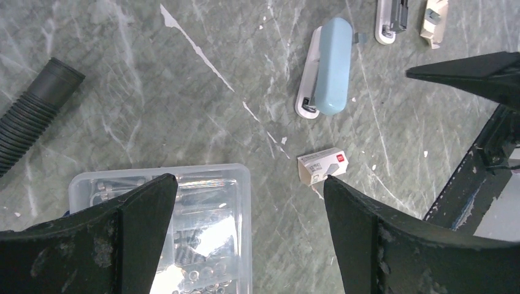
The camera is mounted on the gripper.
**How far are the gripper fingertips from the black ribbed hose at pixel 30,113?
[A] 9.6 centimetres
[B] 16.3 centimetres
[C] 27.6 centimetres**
[B] 16.3 centimetres

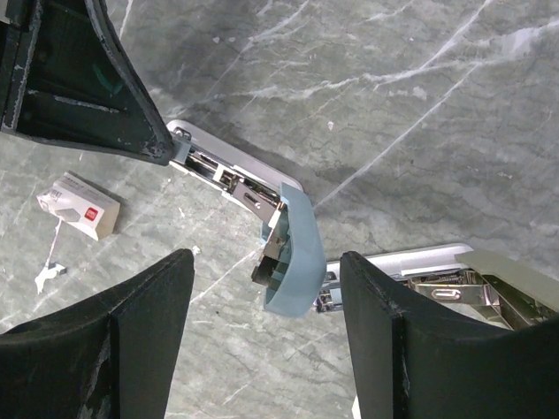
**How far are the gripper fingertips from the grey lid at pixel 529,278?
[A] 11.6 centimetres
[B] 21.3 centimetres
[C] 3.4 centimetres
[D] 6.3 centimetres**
[A] 11.6 centimetres

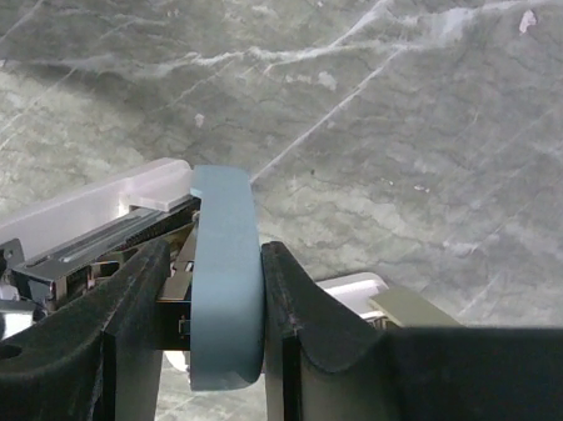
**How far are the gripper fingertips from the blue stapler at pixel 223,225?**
0.9 centimetres

